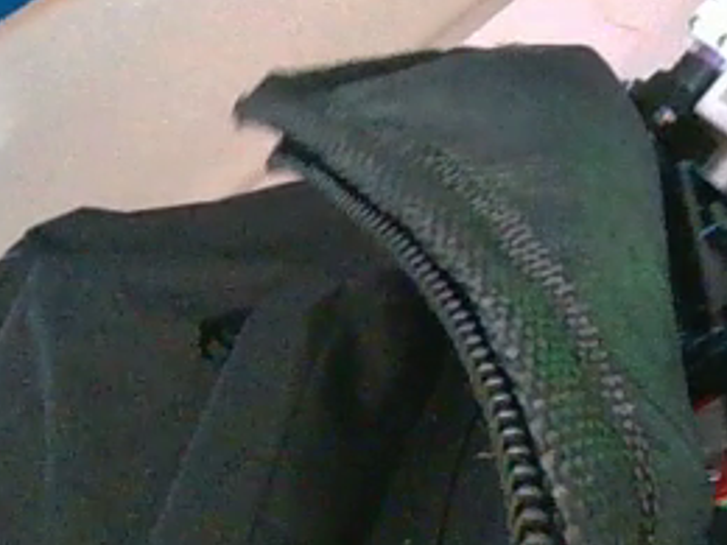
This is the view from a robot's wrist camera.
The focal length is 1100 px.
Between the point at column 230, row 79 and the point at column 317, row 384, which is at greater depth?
point at column 230, row 79

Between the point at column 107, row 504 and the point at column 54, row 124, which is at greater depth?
point at column 54, row 124

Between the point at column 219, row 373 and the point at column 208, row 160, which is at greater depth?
point at column 208, row 160

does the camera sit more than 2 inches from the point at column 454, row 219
Yes

